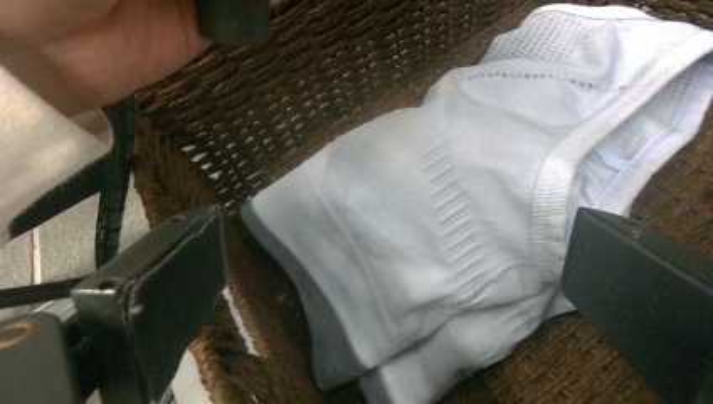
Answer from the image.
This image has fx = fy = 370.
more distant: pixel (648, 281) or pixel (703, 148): pixel (703, 148)
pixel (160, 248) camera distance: 6.7 cm
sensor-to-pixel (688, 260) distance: 6.4 cm
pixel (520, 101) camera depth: 21.5 cm
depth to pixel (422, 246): 18.0 cm
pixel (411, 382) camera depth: 18.2 cm
